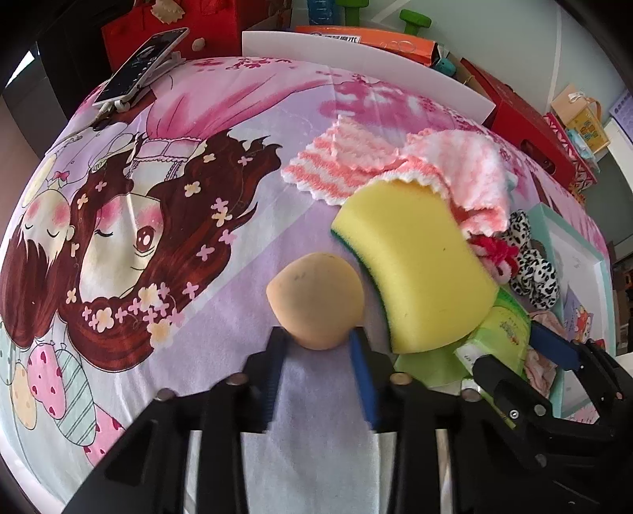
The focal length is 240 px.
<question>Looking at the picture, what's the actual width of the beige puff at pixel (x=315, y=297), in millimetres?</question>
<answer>~46 millimetres.</answer>
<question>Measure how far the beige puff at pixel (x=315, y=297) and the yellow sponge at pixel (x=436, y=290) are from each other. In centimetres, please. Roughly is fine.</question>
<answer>~6 centimetres.</answer>
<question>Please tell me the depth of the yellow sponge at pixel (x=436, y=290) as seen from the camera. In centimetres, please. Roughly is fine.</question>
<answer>~11 centimetres.</answer>
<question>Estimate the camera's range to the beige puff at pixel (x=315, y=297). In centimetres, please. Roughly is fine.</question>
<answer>~12 centimetres.</answer>
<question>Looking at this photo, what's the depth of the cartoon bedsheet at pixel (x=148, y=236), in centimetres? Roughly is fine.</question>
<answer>~13 centimetres.</answer>
